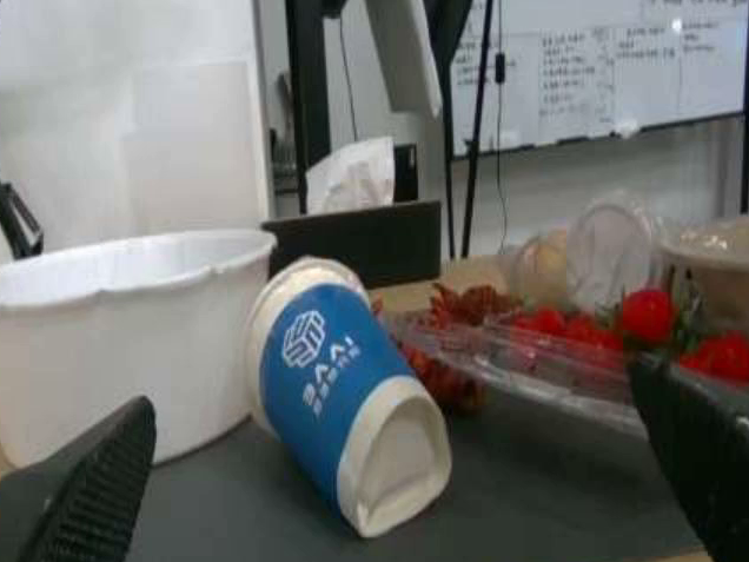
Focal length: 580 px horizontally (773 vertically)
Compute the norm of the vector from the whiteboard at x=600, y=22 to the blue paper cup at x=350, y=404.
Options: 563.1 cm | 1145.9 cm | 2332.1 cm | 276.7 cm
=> 276.7 cm
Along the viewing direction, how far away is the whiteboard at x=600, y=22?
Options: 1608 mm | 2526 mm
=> 2526 mm
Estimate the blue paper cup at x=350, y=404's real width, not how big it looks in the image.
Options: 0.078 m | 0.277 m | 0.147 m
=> 0.078 m
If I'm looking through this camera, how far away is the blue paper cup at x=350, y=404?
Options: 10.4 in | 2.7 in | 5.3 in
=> 10.4 in
